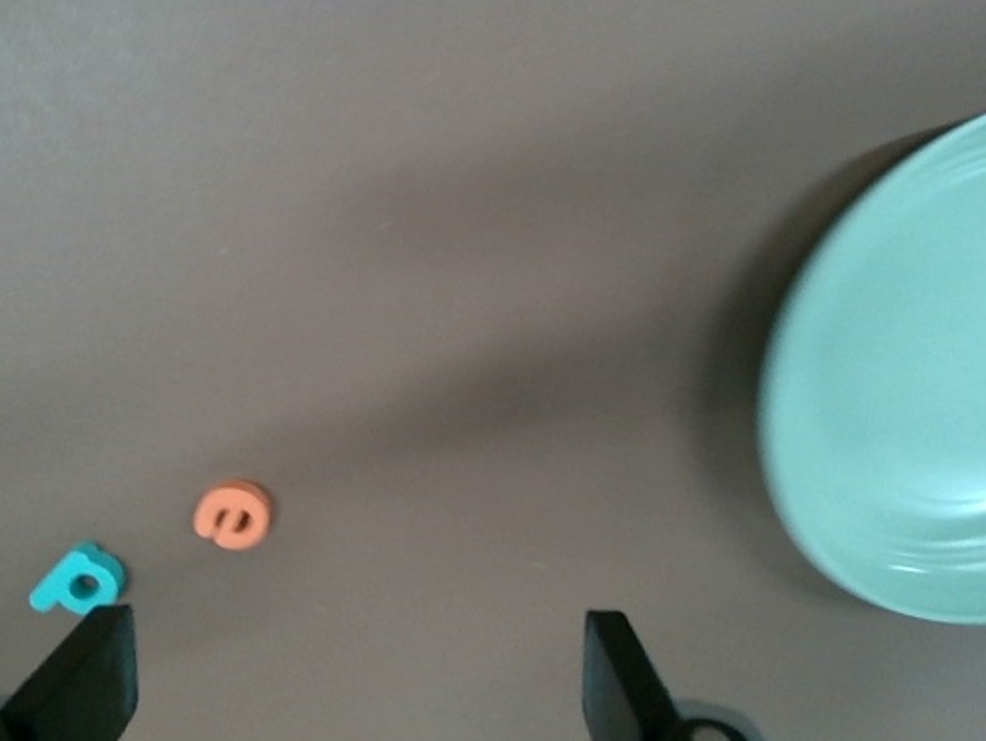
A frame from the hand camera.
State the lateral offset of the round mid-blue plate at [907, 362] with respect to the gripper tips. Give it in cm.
Close to 19.3 centimeters to the right.
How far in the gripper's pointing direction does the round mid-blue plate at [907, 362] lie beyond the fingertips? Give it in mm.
124 millimeters along the approach axis.
